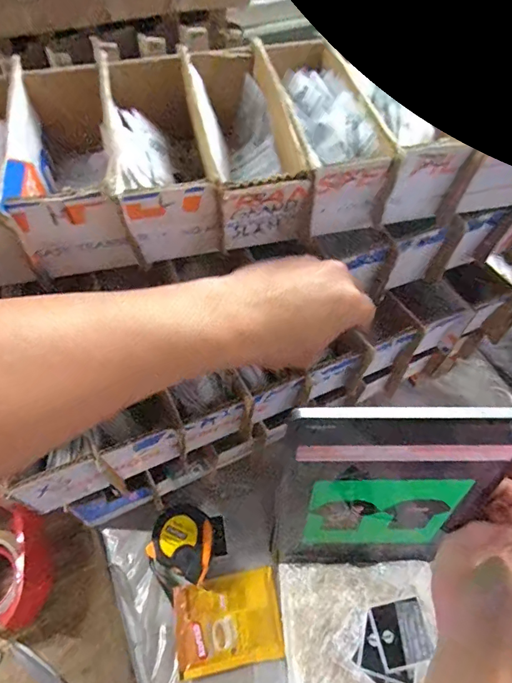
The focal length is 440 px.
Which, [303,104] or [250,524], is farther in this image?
[250,524]

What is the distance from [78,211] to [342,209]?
19.3cm

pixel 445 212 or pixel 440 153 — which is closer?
pixel 440 153

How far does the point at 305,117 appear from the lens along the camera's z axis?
37.1 centimetres

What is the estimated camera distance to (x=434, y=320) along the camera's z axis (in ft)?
1.43

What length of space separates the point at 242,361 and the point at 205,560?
32.0 centimetres

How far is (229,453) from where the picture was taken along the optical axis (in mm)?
467

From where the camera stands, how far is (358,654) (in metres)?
0.38

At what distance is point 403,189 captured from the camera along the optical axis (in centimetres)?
33.3

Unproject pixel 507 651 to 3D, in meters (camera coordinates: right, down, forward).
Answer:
(0.166, 0.204, 0.289)

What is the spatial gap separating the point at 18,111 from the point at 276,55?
0.703 ft

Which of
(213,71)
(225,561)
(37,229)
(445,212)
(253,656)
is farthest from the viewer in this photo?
(213,71)

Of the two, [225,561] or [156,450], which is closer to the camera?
[156,450]

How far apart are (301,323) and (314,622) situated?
0.957 feet

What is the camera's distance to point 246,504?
0.56m

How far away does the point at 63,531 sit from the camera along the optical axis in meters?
0.54

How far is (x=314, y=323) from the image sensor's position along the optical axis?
280 mm

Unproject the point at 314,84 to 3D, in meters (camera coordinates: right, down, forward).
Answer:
(0.049, -0.214, 0.365)

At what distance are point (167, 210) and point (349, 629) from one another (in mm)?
387

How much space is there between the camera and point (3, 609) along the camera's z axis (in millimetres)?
459

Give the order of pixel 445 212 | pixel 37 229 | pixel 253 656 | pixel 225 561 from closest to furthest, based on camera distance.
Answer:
pixel 37 229 → pixel 445 212 → pixel 253 656 → pixel 225 561

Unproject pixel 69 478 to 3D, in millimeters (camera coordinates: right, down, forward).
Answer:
(-152, 112, 359)

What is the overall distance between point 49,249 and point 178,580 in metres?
0.39
